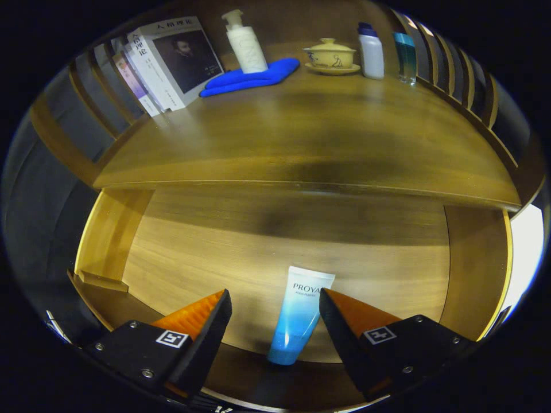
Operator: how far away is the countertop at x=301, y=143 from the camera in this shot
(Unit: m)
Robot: approx. 0.121 m
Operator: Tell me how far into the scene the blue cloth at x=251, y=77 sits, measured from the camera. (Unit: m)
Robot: approx. 0.200 m
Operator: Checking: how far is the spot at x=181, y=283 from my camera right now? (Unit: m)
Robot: approx. 0.211 m
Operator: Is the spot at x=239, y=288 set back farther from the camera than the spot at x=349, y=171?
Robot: yes
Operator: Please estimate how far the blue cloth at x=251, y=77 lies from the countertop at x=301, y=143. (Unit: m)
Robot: approx. 0.182 m
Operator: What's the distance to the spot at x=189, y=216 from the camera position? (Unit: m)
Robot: approx. 0.257 m
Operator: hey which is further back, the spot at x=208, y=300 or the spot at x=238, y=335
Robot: the spot at x=238, y=335
